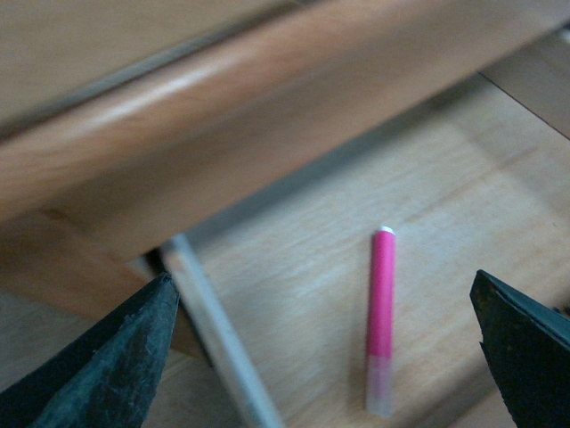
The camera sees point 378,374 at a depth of 0.242 metres.
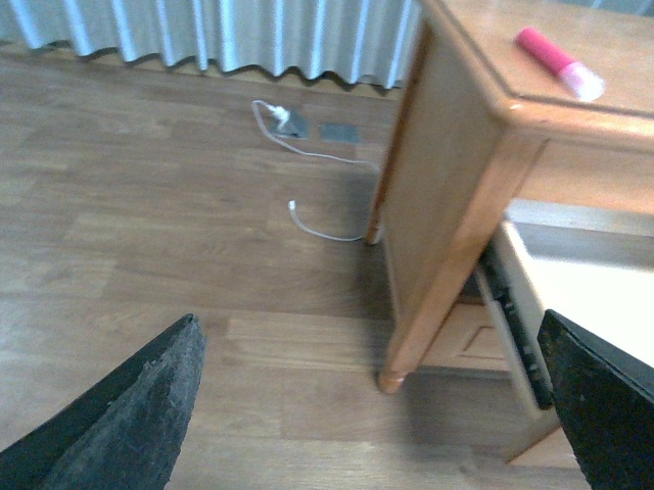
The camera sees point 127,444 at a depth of 0.072 metres.
